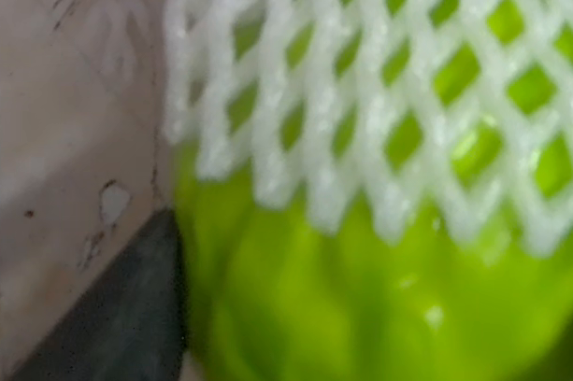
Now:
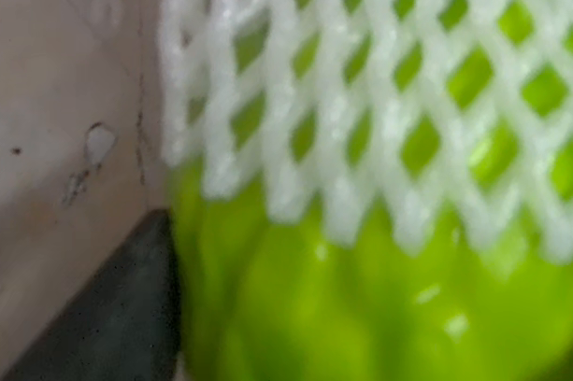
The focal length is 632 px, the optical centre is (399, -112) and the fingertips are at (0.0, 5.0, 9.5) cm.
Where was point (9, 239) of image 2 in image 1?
[24, 308]
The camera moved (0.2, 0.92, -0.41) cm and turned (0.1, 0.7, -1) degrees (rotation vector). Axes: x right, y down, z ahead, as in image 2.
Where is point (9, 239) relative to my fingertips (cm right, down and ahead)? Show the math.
In image 1: (24, 308)
Lens distortion: small
Corrected for the turn = (24, 308) rotated by (-0.1, -0.7, 1) degrees = (6, 306)
Disparity in y = 306 - 239 = 67 px
Pixels from centre = 306 - (-112) = 418 px
Depth = (focal length × move down - pixels from centre × move ahead) / disparity = (632 × 0.92 - 418 × (-0.41)) / 67 = (581.44 - (-171.38)) / 67 = 752.82 / 67 = 11.2 cm
Right of the camera ≈ -6.9 cm
Down from the camera ≈ 5.9 cm
From the fingertips = (right, down, depth) - fingertips = (-6.9, 5.9, 11.2) - (0.0, 5.0, 9.5) = (-6.9, 0.9, 1.7) cm
Between the fingers? no
